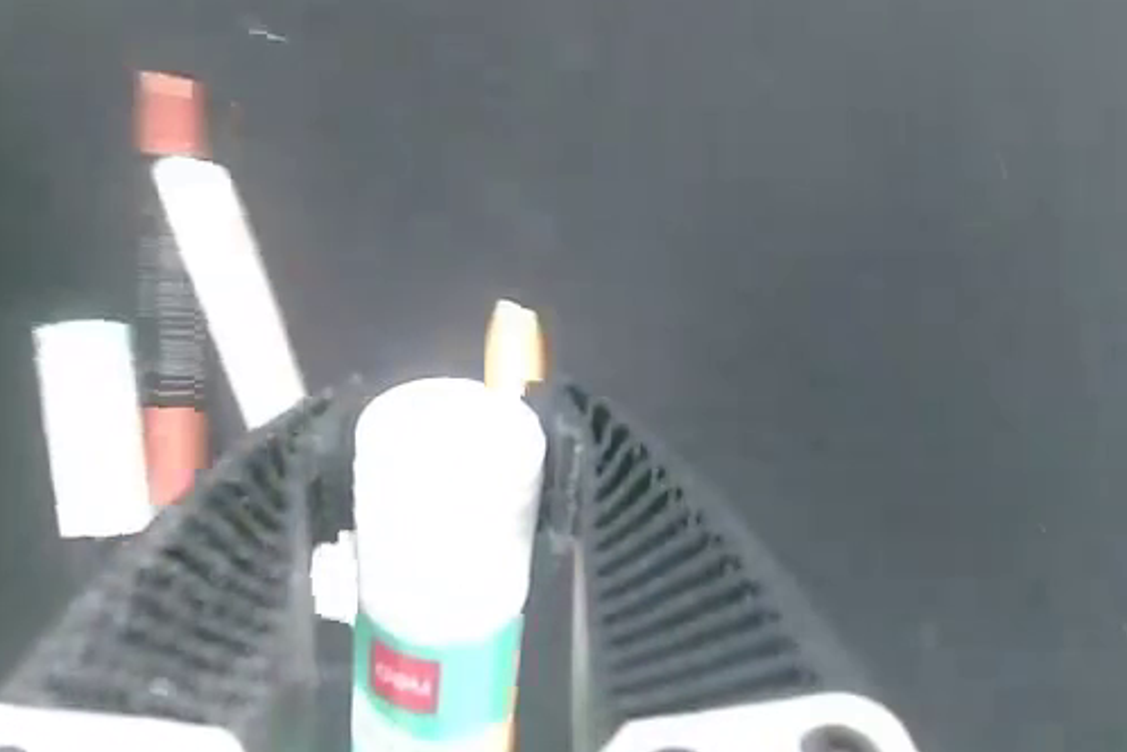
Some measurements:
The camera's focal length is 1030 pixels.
the white bar at (84, 356) actual length ... 0.063 m
the white bar at (84, 356) real width ... 0.027 m
the white bar at (84, 356)/the glue stick at (446, 447) farther from lens ... the white bar
Euclidean distance the glue stick at (446, 447) to the white bar at (84, 356) ... 0.226 m
